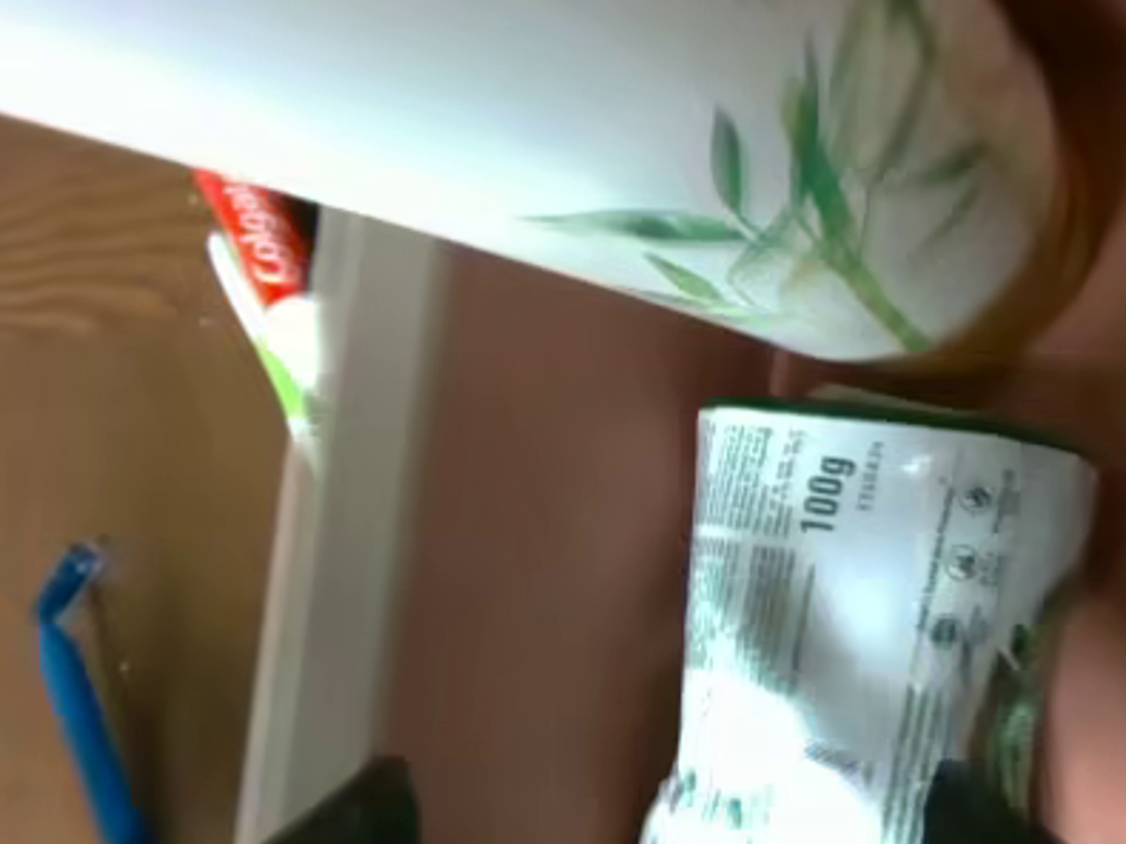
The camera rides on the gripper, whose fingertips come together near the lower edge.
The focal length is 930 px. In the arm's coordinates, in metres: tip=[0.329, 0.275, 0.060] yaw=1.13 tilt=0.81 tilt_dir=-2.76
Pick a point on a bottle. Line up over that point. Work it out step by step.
Bottle: pixel (756, 152)
Spot straight below the gripper: (827, 778)
Error right in the picture ≈ 0.021 m, ignoring height (the point only appears left of the landing spot because of the viewpoint)
Error up in the picture ≈ 0.061 m
Picture right, in the arm's axes = (cos(yaw), sin(yaw)) = (cos(1.13), sin(1.13)) = (0.427, 0.904)
Picture up, in the arm's axes = (-sin(yaw), cos(yaw)) = (-0.904, 0.427)
Move = error right * picture right + error up * picture up = 0.021 * (0.427, 0.904) + 0.061 * (-0.904, 0.427) = (-0.046, 0.045) m
Target = tip + move = (0.329, 0.275) + (-0.046, 0.045) = (0.283, 0.320) m
Distance to move = sqrt((-0.046)^2 + 0.045^2) = 0.064 m
Already lined up (within 0.02 m)? 0.064 >= 0.02, so no
